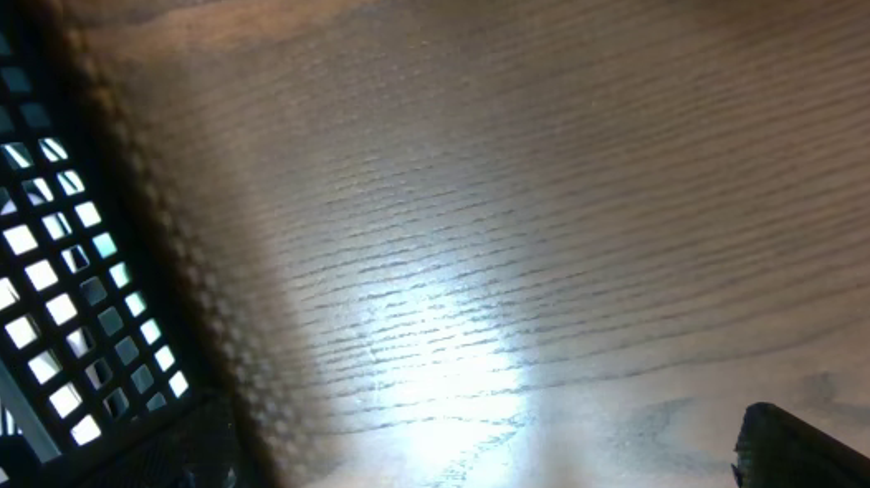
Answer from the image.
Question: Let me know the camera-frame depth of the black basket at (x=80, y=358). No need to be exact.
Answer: About 0.17 m

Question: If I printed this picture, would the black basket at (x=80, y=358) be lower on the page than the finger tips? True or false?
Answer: False

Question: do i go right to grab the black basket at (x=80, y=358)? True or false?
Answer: False

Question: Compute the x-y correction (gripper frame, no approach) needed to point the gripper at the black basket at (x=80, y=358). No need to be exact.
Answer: Left by 0.13 m; down by 0.03 m

